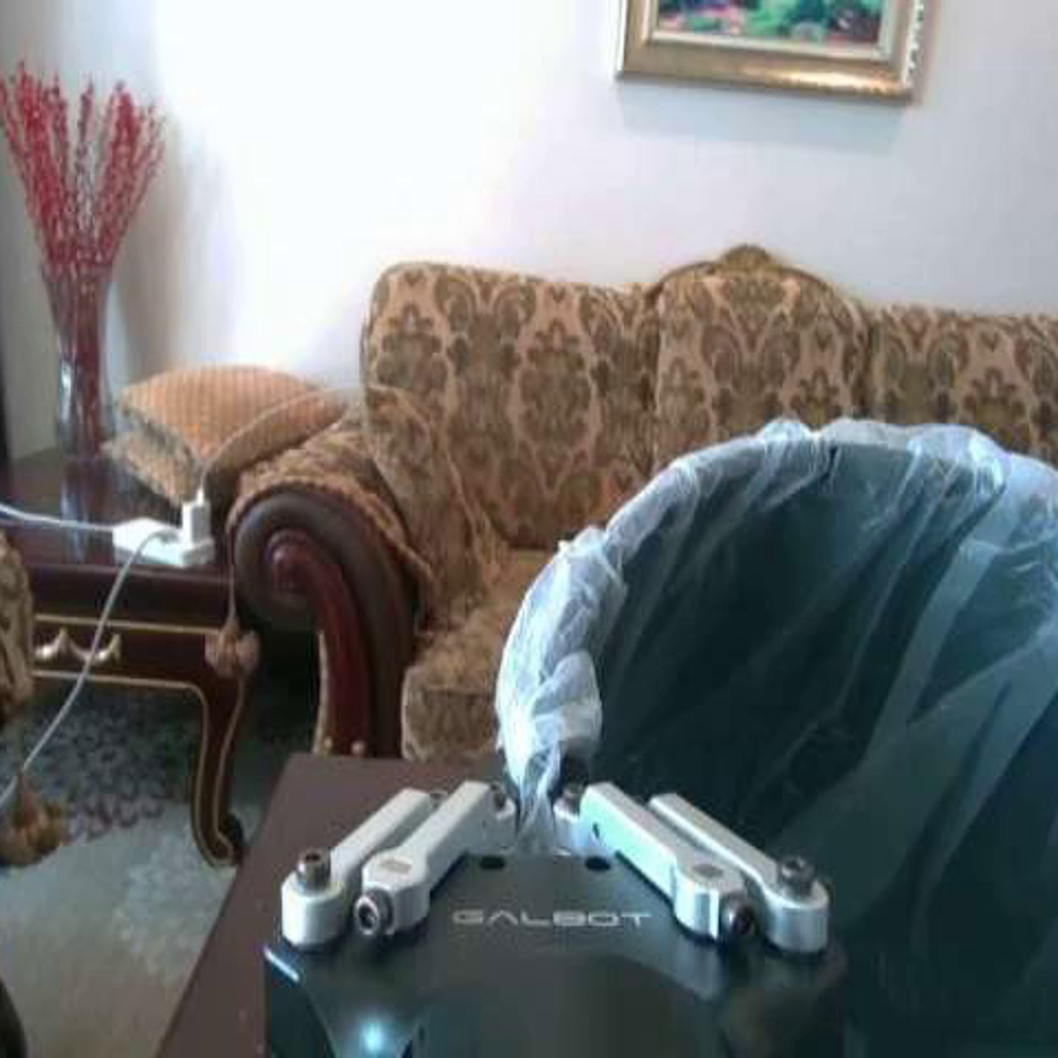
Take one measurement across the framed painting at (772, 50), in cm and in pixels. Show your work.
Real size ≈ 82.2 cm
Edge pixels: (620, 50), (918, 50)
Size in pixels = 918 − 620 = 298 px
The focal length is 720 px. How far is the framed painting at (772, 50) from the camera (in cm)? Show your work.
Depth = focal length × real size ÷ size in pixels = 720 × 82.2 ÷ 298 = 198.6 cm
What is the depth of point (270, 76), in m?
2.010
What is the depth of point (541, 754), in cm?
18.0
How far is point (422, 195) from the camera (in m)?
2.056
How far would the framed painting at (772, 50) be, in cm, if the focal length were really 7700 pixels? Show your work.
Depth = focal length × real size ÷ size in pixels = 7700 × 82.2 ÷ 298 = 2124.0 cm
